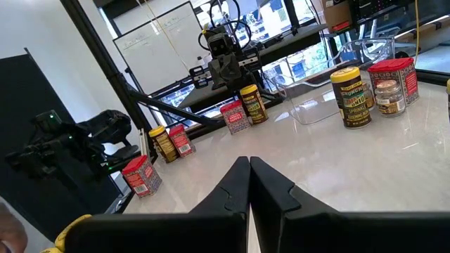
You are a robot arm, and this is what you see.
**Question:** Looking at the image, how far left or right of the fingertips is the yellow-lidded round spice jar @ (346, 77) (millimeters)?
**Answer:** Probably 194mm to the right.

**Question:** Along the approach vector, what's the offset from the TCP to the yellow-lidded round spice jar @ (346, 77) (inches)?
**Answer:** That'd be 12.2in.

